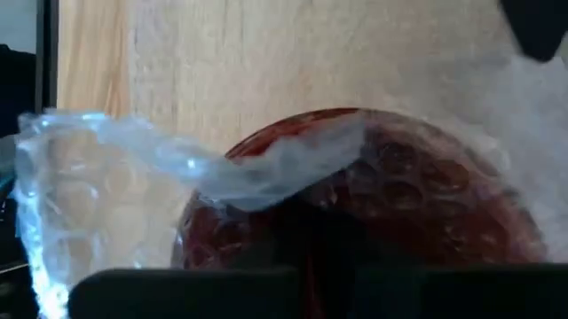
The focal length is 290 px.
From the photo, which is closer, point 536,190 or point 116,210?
point 536,190

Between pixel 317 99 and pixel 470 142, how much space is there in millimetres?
89

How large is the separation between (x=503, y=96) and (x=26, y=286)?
31.4 cm

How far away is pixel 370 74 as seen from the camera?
169 millimetres

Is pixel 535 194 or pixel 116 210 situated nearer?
pixel 535 194

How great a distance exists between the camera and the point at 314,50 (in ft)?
0.577

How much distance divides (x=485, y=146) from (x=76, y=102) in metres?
0.269

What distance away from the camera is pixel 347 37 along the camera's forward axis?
0.173m

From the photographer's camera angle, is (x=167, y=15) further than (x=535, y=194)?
Yes

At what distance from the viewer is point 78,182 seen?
0.193 meters

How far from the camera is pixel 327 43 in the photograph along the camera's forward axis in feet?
0.573

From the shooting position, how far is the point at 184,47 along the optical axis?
19.2 centimetres

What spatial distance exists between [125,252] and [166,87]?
0.117 m

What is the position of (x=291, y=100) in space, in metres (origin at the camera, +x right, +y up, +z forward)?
(0.005, 0.037, 0.178)

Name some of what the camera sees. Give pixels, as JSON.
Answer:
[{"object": "wrap", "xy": [266, 164]}]

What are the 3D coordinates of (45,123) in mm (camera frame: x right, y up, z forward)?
(-172, 27, 206)

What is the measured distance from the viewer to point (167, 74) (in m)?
0.194

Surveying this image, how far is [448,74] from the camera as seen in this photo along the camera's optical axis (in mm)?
161
